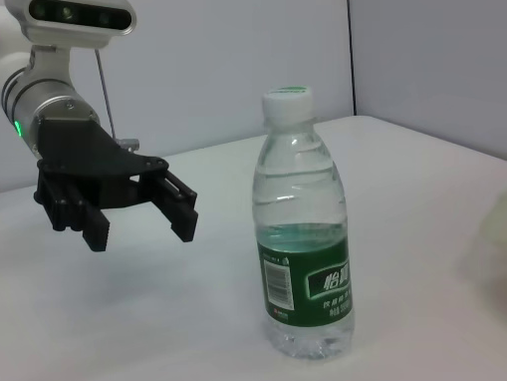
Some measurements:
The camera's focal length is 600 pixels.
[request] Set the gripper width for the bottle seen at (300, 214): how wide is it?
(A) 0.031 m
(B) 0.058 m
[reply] B
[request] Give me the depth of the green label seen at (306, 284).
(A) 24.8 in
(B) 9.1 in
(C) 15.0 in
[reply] C
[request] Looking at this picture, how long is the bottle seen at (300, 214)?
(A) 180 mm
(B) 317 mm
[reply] A
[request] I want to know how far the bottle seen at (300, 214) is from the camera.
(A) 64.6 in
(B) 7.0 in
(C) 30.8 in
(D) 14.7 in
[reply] D
